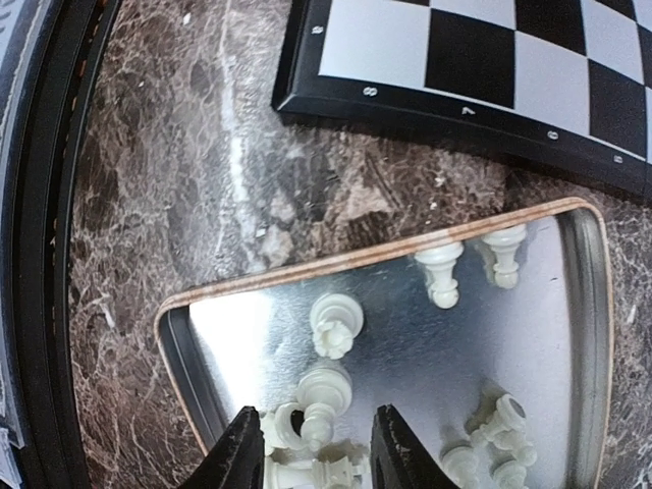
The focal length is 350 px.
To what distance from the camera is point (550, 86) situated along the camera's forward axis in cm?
9.2

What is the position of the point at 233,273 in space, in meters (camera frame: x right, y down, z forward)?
(-0.030, 0.010, 0.125)

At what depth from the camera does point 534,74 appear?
0.09m

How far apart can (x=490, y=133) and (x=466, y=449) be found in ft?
0.40

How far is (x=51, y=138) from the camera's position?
0.13 metres

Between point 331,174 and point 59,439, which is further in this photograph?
point 59,439

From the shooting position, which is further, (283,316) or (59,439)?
(59,439)

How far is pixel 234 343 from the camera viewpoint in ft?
0.41

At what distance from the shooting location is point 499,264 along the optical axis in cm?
10.8

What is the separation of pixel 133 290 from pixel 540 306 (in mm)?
161

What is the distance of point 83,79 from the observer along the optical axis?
12.5cm

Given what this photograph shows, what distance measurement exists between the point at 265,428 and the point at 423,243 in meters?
0.09

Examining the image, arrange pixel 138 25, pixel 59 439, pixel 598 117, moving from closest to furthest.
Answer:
pixel 598 117 < pixel 138 25 < pixel 59 439

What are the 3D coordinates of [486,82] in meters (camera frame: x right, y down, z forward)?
(0.055, -0.052, 0.095)

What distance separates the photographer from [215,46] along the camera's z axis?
0.389 feet

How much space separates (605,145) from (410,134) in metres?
0.07

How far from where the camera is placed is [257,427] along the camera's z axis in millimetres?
81
